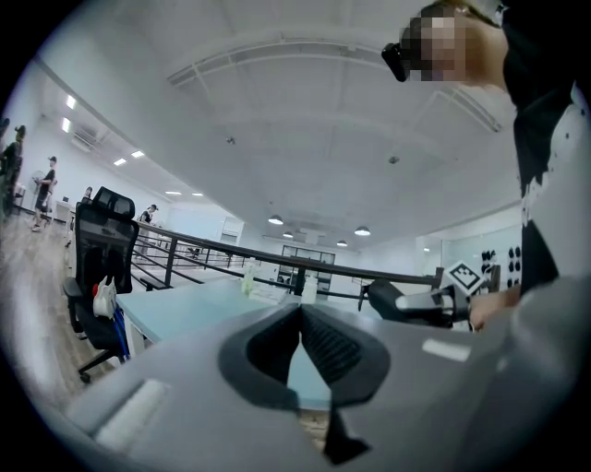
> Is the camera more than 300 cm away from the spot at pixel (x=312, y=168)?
yes
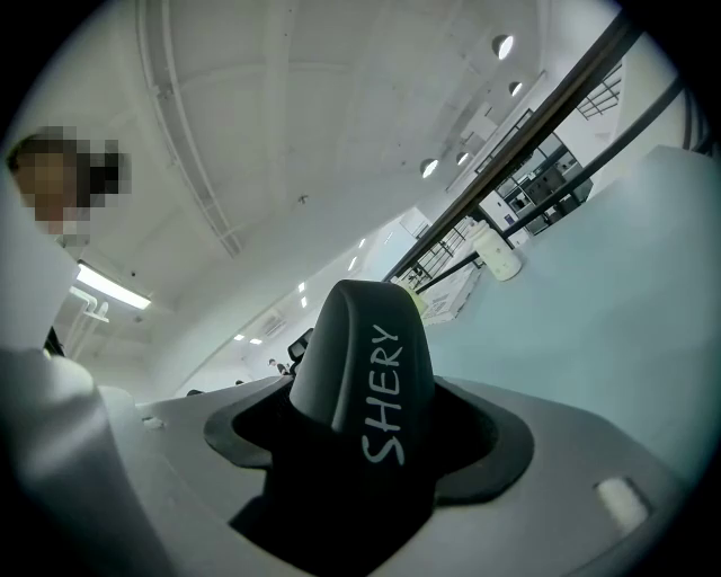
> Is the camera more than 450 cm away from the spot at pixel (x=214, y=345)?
no
